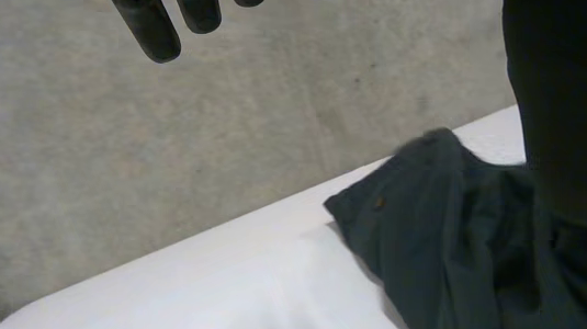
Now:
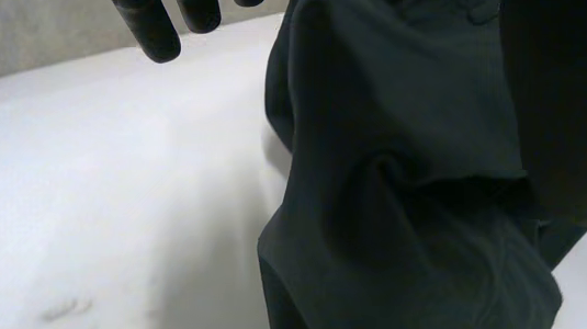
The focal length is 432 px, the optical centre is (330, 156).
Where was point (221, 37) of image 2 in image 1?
[240, 231]
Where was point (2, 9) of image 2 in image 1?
[31, 239]
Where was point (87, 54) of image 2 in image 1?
[111, 265]
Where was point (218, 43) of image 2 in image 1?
[239, 238]
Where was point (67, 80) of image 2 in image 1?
[95, 306]
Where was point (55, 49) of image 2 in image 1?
[80, 267]
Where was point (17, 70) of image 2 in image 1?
[43, 295]
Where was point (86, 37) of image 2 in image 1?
[110, 250]
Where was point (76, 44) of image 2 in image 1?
[100, 258]
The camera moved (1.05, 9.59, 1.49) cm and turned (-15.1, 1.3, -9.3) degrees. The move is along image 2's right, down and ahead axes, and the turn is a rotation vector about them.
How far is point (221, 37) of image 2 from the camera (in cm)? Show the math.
Same point in image 1: (240, 231)
Lens distortion: small
Without the rotation = (240, 231) rotated by (15.1, -1.3, 9.3) degrees = (229, 101)
Shift in y = 101 - 37 = 64 px
Pixels from centre = 101 - 156 = -55 px
Depth = (focal length * move down - pixels from centre * move ahead) / shift = (432 * 9.59 - (-55) * 1.49) / 64 = (4142.88 - (-81.95)) / 64 = 4224.83 / 64 = 66.0 cm
